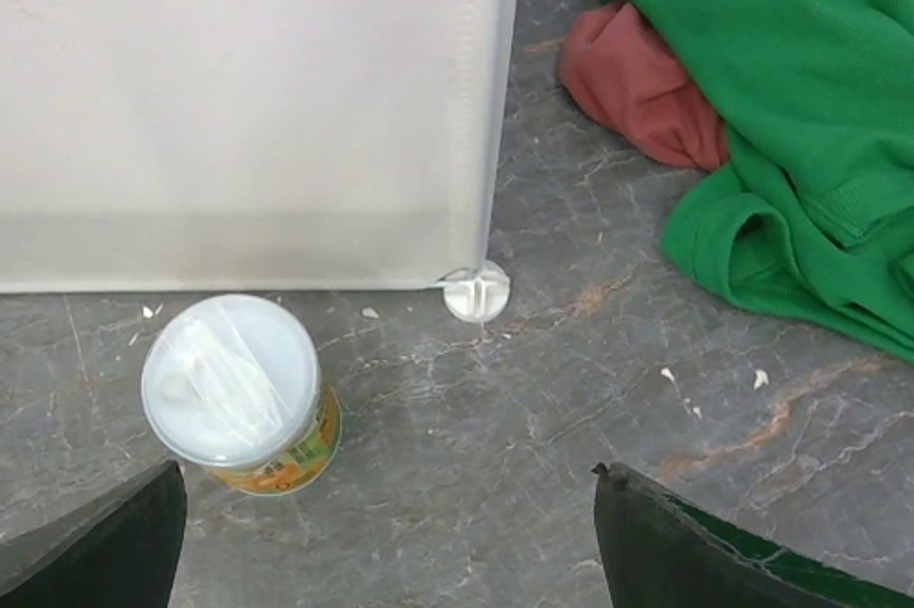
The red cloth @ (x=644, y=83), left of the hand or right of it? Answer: Right
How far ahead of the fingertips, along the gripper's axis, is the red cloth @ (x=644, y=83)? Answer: 29.0 cm
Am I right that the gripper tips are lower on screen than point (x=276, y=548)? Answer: No
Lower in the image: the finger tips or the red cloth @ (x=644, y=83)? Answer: The finger tips
